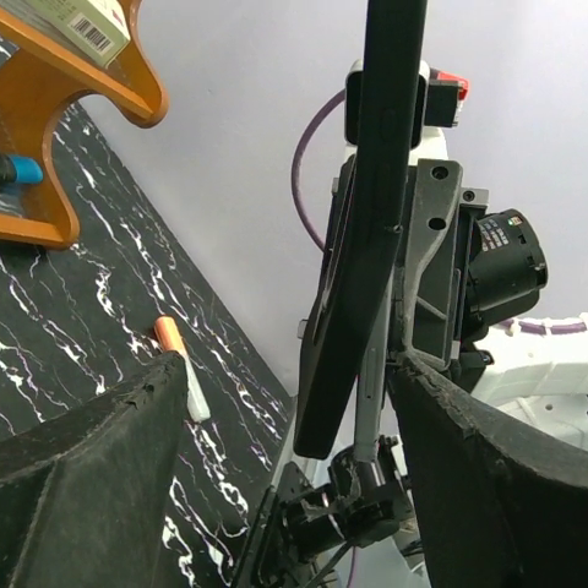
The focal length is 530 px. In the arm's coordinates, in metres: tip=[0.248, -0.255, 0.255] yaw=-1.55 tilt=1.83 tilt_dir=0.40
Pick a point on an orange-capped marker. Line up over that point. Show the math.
Orange-capped marker: pixel (168, 336)
Going straight down, the gripper lands at: (289, 362)
Error right in the picture ≈ 0.074 m, ignoring height (the point only appears left of the landing spot because of the viewpoint)
Error up in the picture ≈ 0.368 m
Picture right, in the arm's axes = (cos(yaw), sin(yaw)) = (cos(-1.55), sin(-1.55)) = (0.021, -1.000)
Picture up, in the arm's axes = (-sin(yaw), cos(yaw)) = (1.000, 0.021)
Move = error right × picture right + error up × picture up = 0.074 × (0.021, -1.000) + 0.368 × (1.000, 0.021) = (0.370, -0.066) m
Target = tip + move = (0.248, -0.255) + (0.370, -0.066) = (0.618, -0.321) m
Length of the move = √(0.370² + (-0.066)²) = 0.376 m
Already lined up (within 0.02 m)? 0.376 ≥ 0.02, so no
